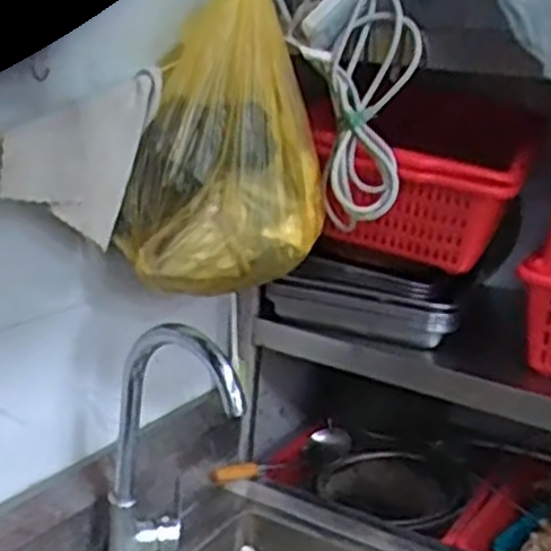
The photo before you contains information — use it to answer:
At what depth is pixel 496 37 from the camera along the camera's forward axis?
1.031m

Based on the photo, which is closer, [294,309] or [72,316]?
[72,316]

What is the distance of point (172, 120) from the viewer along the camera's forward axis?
0.966 meters

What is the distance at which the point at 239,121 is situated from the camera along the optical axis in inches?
39.39

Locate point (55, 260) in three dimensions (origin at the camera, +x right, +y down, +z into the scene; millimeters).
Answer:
(-253, -17, 976)

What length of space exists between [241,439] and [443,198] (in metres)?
0.533

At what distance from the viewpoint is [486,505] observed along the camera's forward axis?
138.8cm

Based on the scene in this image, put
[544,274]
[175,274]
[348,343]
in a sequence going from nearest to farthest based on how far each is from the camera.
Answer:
1. [175,274]
2. [544,274]
3. [348,343]

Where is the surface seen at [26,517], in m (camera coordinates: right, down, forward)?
(-0.295, 0.287, 0.990)

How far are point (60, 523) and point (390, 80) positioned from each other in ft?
2.290

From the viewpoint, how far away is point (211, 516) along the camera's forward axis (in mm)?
1293

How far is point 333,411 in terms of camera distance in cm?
159.6

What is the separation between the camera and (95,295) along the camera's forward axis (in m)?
1.050

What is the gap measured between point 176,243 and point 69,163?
0.166 metres

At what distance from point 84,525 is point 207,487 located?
9.55 inches

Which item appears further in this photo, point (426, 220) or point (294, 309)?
point (294, 309)

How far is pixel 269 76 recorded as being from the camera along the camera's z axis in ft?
3.436

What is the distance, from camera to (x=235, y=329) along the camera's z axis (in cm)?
133.2

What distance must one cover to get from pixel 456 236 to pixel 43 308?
54.9cm

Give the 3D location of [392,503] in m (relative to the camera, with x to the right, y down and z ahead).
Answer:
(0.215, 0.419, 1.552)

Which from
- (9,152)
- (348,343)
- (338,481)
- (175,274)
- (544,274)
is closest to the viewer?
(9,152)

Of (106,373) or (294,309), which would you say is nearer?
(106,373)

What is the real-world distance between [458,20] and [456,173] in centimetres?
18.8
